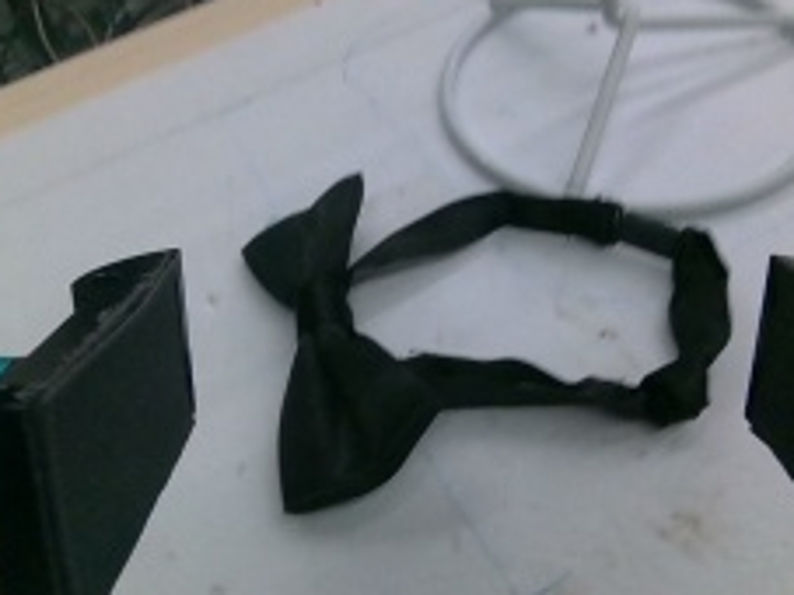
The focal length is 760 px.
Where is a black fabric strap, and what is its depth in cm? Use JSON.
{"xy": [365, 397], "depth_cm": 19.1}
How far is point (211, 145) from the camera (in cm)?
29.0
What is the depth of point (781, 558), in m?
0.169
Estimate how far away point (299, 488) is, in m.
0.187
